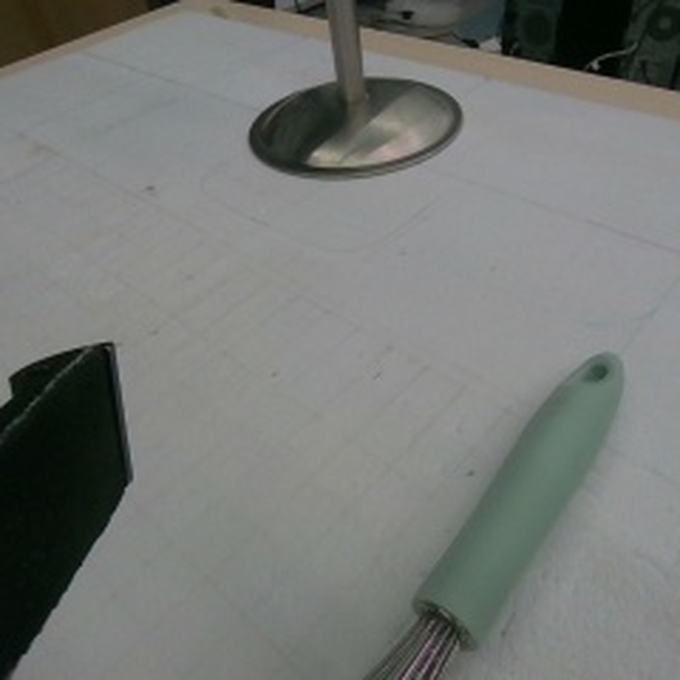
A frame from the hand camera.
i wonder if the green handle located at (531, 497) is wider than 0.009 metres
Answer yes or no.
Yes
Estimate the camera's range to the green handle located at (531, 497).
18.6 centimetres
